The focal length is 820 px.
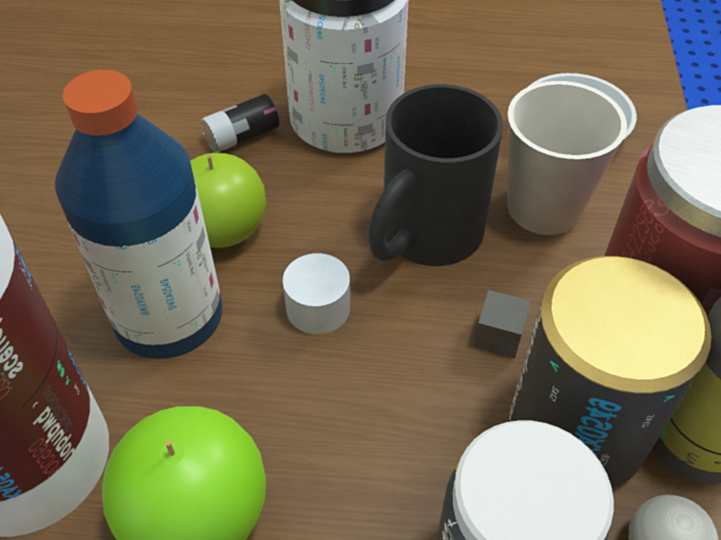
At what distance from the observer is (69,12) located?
692mm

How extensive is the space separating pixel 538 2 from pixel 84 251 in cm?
46.6

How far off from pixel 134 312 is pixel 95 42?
1.058 feet

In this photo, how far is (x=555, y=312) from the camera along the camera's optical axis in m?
0.36

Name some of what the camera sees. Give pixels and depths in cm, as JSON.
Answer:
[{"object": "cup", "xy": [562, 128], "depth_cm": 53.0}, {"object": "bottle", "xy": [137, 220], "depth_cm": 38.5}, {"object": "cylinder", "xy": [317, 293], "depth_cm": 46.9}, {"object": "cube", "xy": [501, 323], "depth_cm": 46.0}]

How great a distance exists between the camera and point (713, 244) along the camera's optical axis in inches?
14.57

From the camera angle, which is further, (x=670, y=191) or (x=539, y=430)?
(x=670, y=191)

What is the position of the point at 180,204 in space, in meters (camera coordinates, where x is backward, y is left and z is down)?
(-0.398, 0.088, -0.032)

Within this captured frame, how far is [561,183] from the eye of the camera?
0.49 meters

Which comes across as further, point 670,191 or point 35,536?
point 35,536

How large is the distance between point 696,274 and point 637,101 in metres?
0.27

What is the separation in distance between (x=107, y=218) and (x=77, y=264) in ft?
0.50

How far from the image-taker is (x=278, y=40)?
667mm

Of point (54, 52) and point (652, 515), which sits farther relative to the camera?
point (54, 52)

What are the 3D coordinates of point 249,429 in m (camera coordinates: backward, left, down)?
(-0.446, 0.061, 0.088)

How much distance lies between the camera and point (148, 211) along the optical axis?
0.39 m

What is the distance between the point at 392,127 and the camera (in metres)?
0.48

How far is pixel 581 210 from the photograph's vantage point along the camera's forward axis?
0.52 m
